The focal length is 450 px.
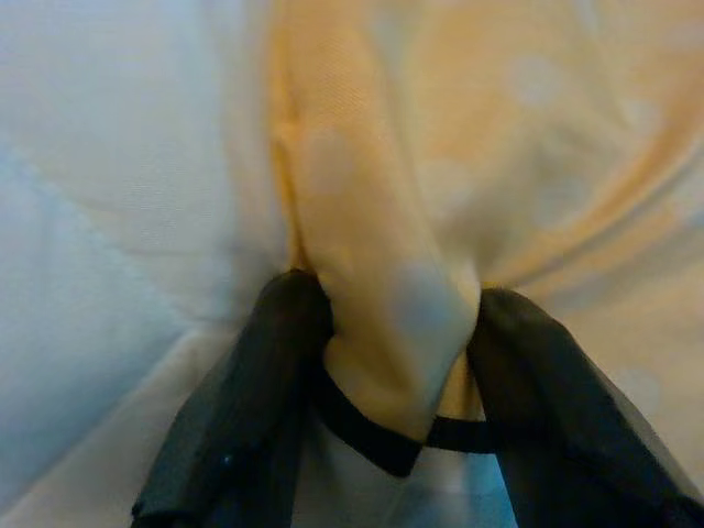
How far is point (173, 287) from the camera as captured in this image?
83 mm

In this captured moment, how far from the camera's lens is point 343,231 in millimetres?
78

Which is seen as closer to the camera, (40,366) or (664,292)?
(40,366)

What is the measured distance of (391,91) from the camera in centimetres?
7.9

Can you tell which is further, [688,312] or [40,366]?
[688,312]

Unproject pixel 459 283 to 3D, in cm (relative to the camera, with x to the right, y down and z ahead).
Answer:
(1.9, 0.3, 8.2)

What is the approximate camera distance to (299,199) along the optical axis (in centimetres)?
8.5

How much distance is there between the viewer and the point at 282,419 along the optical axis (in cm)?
6.4

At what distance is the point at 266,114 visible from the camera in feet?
0.280

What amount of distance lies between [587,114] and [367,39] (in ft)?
0.164

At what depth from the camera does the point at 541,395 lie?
0.219ft

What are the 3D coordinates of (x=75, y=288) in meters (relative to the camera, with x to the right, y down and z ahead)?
(-0.048, 0.004, 0.078)

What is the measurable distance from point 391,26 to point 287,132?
26mm

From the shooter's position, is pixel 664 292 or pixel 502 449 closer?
pixel 502 449

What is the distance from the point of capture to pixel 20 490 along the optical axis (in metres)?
0.076

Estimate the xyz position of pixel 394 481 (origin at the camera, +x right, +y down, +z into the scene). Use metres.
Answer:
(0.008, 0.041, 0.085)

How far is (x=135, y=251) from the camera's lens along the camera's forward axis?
0.267 feet

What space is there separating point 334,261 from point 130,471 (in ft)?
0.172

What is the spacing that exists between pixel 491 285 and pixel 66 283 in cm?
7.8

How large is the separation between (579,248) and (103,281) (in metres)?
0.095
